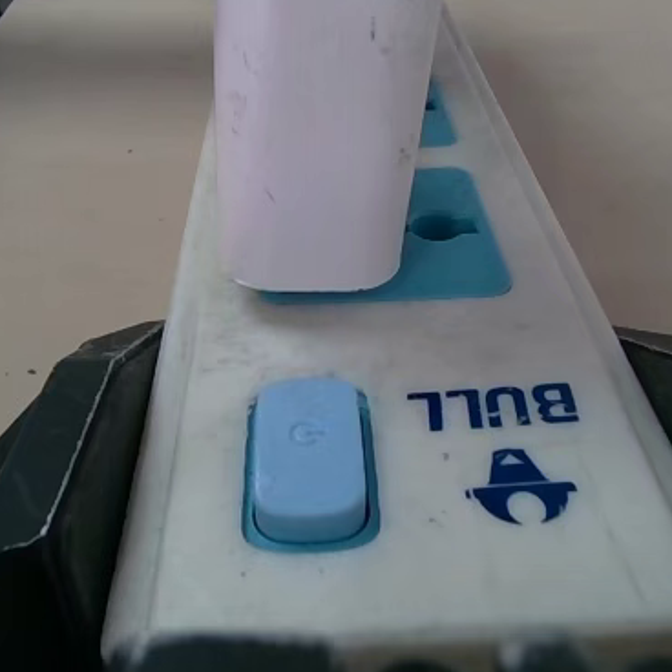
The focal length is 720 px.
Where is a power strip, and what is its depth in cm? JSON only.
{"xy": [430, 446], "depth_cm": 7.5}
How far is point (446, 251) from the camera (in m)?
0.099
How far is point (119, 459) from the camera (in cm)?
7.5
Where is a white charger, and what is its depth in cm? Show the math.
Location: (331, 61)
Edge pixels: (214, 66), (431, 66)
Span in pixels = 431 - 214 = 217 px
Real span: about 2.3 cm
Depth = focal length * real span / span in pixels = 720 * 2.3 / 217 = 7.6 cm
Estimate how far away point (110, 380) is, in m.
0.079
